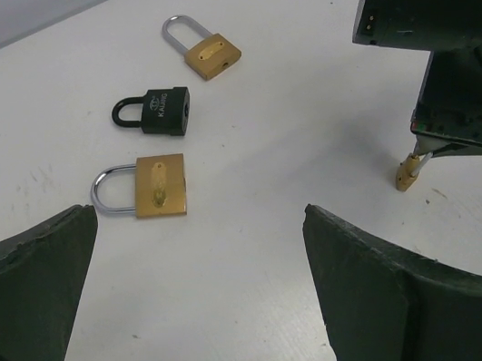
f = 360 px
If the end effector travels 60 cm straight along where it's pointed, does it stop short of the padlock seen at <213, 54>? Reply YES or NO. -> NO.
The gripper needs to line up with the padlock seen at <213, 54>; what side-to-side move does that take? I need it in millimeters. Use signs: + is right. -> 16
